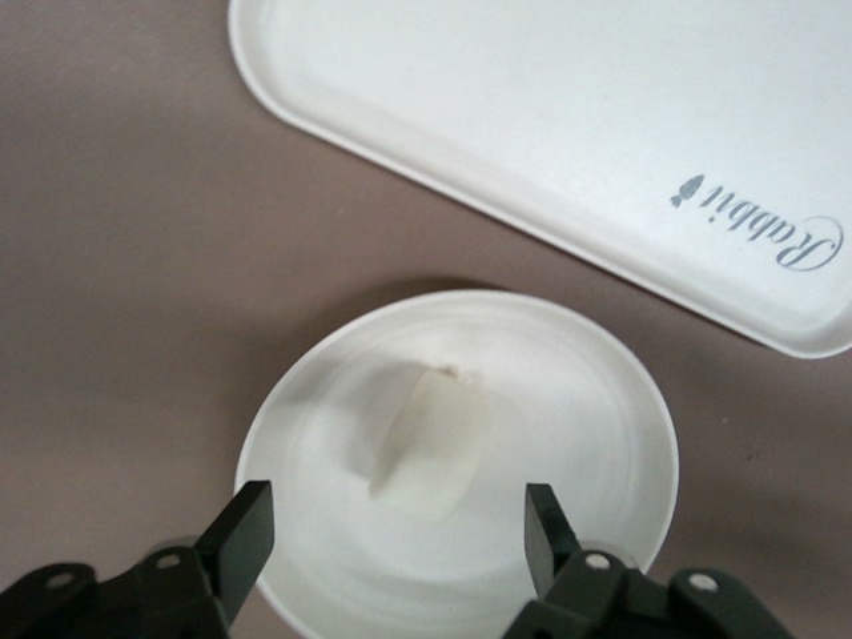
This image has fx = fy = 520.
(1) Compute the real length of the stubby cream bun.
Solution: It's about 2.4 in long.
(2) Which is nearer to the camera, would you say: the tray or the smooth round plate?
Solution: The tray is nearer the lens.
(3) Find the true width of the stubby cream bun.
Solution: Somewhere near 1.6 in.
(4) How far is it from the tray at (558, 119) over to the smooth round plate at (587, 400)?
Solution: About 4.9 in, straight-line.
